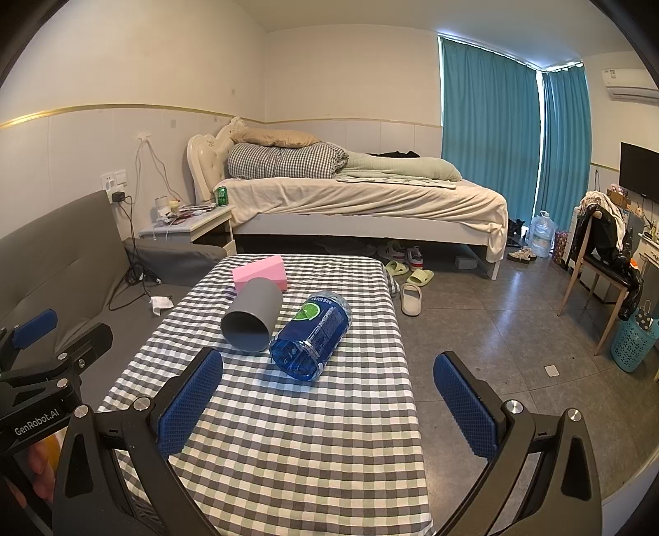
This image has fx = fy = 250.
Would a 2 inches slot accommodate the blue plastic bottle widthwise?
Answer: No.
real length of the blue plastic bottle? Give it in inches. A rough figure will do.
Answer: About 5 inches.
Which of the checked table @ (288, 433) and the blue plastic bottle is at the greater distance from the camera?
Answer: The blue plastic bottle.
